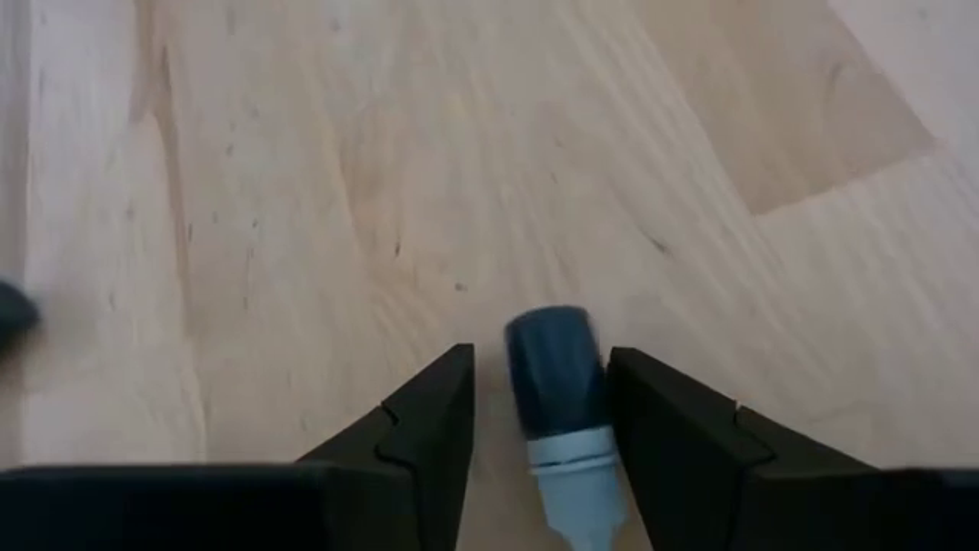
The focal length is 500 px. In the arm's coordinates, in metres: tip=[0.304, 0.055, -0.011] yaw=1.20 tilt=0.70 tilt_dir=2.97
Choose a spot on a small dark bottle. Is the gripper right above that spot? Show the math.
Small dark bottle: pixel (554, 375)
Spot straight below the gripper: (540, 361)
Gap right in the picture ≈ 0.004 m
Gap up in the picture ≈ -0.005 m
Picture right, in the arm's axes = (cos(yaw), sin(yaw)) = (cos(1.20), sin(1.20)) = (0.362, 0.932)
Picture up, in the arm's axes = (-sin(yaw), cos(yaw)) = (-0.932, 0.362)
Move = gap right × picture right + gap up × picture up = 0.004 × (0.362, 0.932) + (-0.005) × (-0.932, 0.362) = (0.006, 0.002) m
Goal = tip + move = (0.304, 0.055) + (0.006, 0.002) = (0.310, 0.057) m
Length of the move = √(0.006² + 0.002²) = 0.006 m
Lined up (within 0.02 m)? 0.006 < 0.02, so yes
